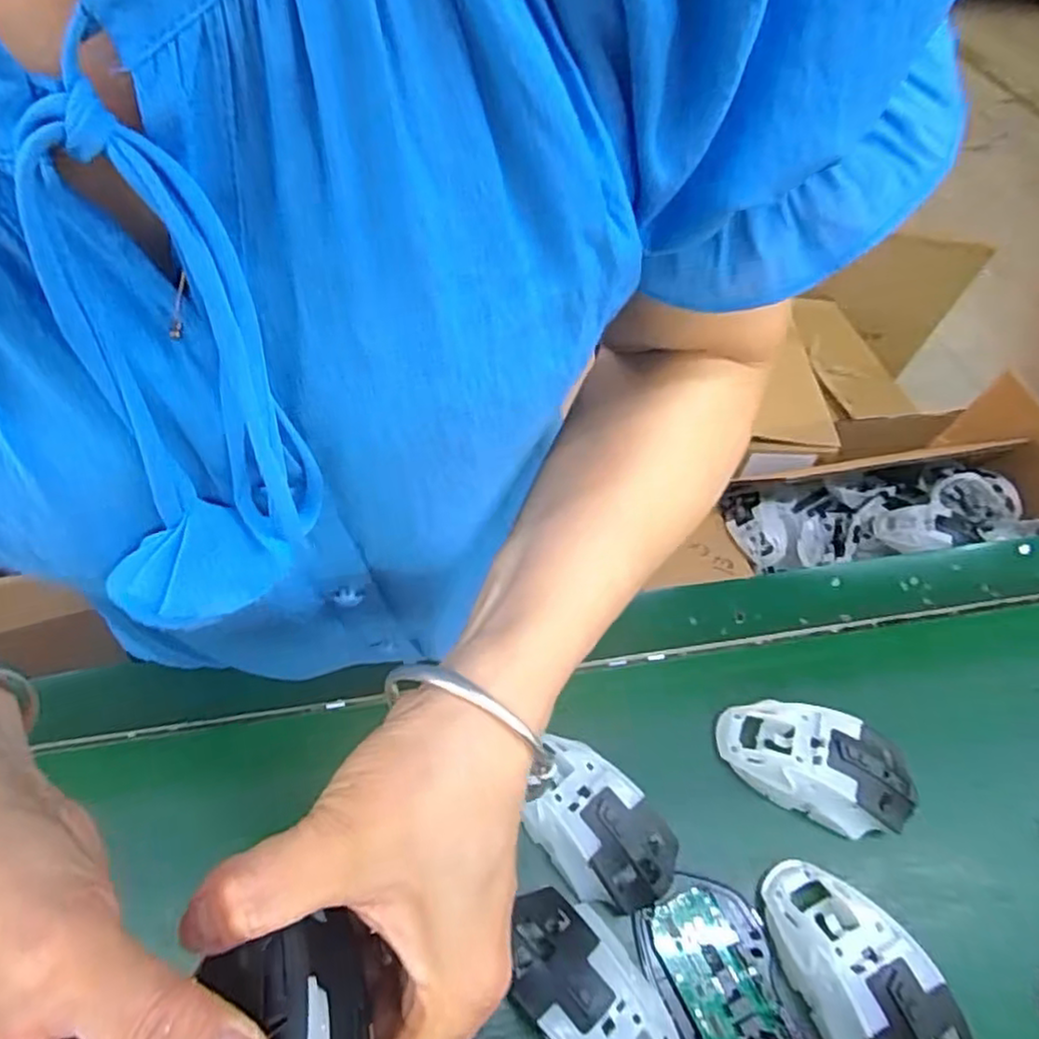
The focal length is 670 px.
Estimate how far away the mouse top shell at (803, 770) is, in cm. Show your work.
Edge pixels: (719, 715), (916, 809)
Actual size ≈ 14.2 cm
Apparent size = √((916 − 719)² + (809 − 715)²) = 218 px
Depth = focal length × actual size ÷ apparent size = 670 × 14.2 ÷ 218 = 43.6 cm
